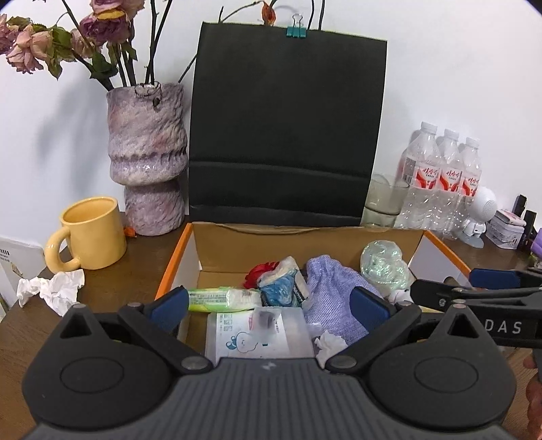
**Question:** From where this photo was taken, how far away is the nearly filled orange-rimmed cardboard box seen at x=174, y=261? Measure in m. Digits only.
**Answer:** 0.220

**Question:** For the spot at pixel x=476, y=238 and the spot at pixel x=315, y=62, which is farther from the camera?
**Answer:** spot at pixel x=476, y=238

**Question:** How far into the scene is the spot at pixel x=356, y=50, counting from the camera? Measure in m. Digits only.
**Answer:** 0.256

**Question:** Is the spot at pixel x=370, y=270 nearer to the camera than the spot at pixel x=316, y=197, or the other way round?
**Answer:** spot at pixel x=370, y=270

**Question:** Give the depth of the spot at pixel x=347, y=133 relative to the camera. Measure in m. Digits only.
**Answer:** 0.307

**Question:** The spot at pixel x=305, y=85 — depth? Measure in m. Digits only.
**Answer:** 0.287

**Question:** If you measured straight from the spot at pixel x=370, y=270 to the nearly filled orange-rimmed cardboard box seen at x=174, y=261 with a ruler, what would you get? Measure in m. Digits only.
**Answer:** 0.218

